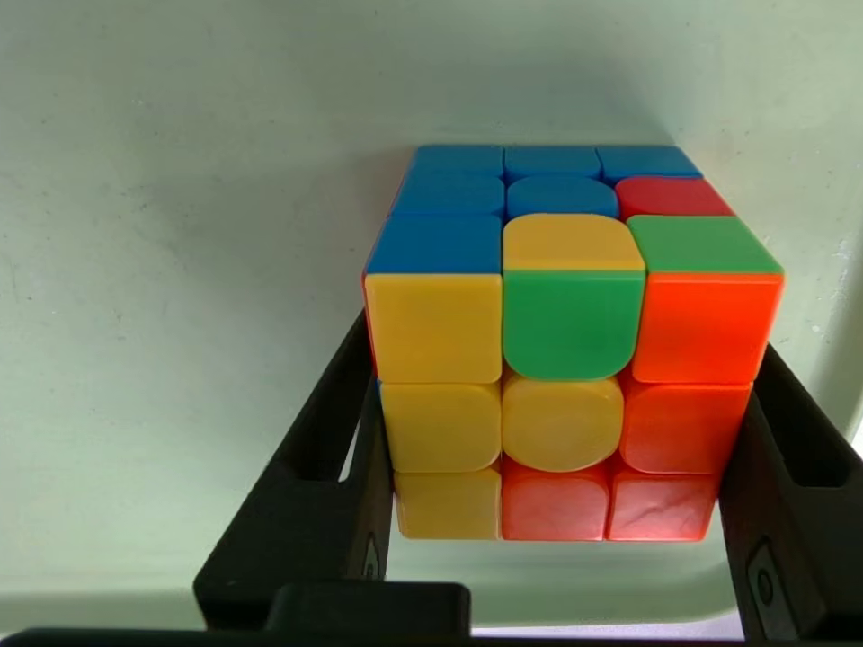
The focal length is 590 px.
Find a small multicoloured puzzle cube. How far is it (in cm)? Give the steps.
Location: (572, 279)
Opposite edges: (371, 342), (765, 344)
Size in pixels = sqrt((765 - 371)^2 + (344 - 342)^2) = 394 px
Real size ≈ 5.8 cm
Depth = focal length * real size / size in pixels = 590 * 5.8 / 394 = 8.7 cm
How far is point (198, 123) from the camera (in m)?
0.122
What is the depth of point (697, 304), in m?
0.082
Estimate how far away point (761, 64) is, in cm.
11.7
